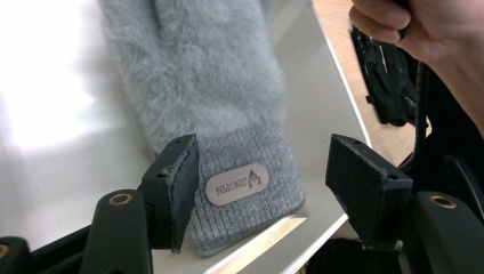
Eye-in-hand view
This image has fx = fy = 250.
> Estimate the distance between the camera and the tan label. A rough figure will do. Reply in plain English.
Around 0.15 meters.
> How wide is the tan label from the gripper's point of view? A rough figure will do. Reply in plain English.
Probably around 0.02 meters.
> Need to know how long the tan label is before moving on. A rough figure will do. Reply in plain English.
Approximately 0.04 meters.
